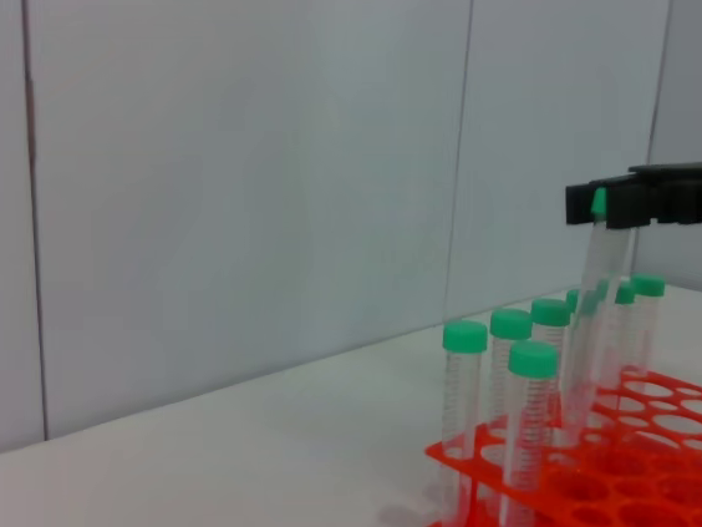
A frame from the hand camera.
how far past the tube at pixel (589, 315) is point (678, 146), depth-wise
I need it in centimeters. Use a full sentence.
The depth gap between the tube at pixel (589, 315) and the farther point (678, 146) is 50.6 centimetres.

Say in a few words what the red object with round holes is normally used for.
Holding test tubes upright

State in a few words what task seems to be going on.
Moving capped tubes in or out of a rack

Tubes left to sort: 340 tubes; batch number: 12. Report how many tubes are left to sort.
340 tubes

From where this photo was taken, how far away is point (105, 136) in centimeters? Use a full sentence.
The depth of point (105, 136) is 47.3 centimetres.

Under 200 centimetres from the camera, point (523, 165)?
Yes

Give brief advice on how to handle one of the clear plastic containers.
Grip it gently and keep it upright

